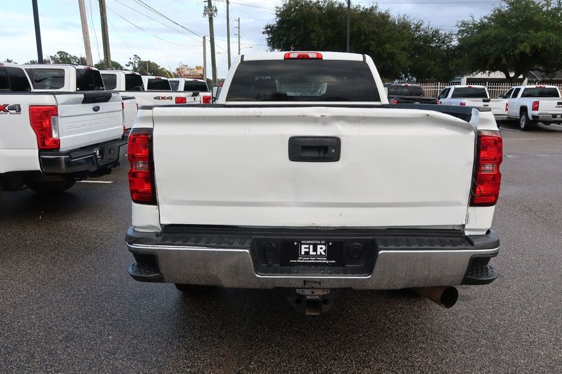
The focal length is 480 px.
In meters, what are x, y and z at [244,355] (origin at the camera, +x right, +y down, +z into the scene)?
(-0.24, 1.12, 3.15)

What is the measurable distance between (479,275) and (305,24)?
1656 inches

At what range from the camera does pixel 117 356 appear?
313cm

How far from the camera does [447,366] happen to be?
119 inches

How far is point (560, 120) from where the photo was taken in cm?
1779

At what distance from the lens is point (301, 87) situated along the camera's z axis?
515 cm

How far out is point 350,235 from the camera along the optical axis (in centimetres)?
276

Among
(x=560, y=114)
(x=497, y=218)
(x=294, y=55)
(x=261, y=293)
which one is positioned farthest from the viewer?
(x=560, y=114)

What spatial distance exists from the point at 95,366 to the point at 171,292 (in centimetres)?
109

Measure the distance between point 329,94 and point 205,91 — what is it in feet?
52.9

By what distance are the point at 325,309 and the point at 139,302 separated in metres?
1.72

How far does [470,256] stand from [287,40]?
4301cm

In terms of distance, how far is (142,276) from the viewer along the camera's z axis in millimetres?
2870

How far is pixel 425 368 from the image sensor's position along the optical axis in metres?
3.00

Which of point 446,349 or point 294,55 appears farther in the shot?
point 294,55

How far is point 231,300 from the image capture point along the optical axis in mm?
3906

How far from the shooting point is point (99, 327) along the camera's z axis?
3.51m

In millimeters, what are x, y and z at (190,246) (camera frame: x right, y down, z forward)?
(-515, 337, 2715)

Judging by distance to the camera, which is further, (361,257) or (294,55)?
(294,55)

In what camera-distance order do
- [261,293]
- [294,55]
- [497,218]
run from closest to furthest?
[261,293], [294,55], [497,218]

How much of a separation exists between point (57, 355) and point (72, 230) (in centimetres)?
314

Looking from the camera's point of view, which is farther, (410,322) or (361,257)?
(410,322)

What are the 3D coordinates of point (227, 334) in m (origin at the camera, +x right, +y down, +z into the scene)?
(-0.38, 1.05, 3.40)
